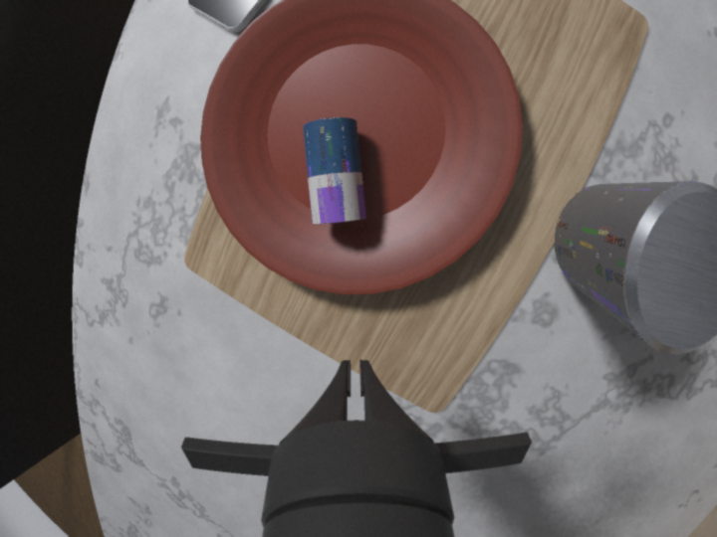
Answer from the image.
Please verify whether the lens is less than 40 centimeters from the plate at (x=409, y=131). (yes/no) yes
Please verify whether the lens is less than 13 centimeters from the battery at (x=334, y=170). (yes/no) no
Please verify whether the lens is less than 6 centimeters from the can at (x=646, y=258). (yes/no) no
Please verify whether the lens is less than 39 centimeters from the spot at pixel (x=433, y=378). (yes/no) yes
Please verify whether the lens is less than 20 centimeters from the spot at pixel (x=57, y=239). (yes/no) no
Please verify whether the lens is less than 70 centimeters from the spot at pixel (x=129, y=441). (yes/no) yes
